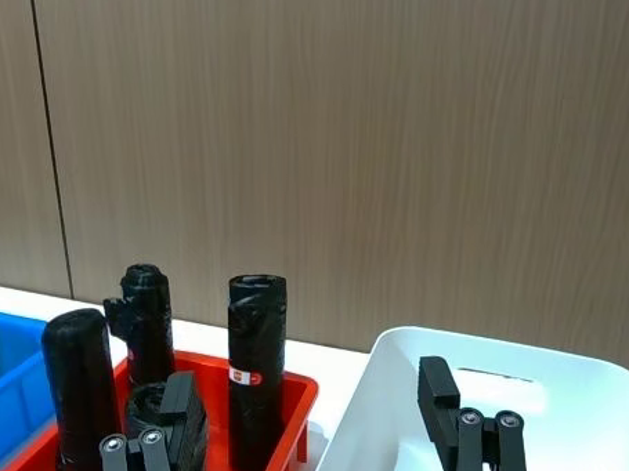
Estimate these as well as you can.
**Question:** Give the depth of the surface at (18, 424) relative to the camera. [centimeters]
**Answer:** roughly 47.3 centimeters

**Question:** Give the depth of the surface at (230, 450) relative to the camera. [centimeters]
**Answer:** roughly 45.6 centimeters

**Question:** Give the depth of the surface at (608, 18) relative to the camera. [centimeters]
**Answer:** roughly 46.1 centimeters

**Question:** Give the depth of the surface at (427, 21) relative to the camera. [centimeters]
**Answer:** roughly 50.2 centimeters

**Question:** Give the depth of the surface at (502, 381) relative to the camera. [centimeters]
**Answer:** roughly 45.5 centimeters

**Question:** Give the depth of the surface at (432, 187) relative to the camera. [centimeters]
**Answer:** roughly 55.6 centimeters

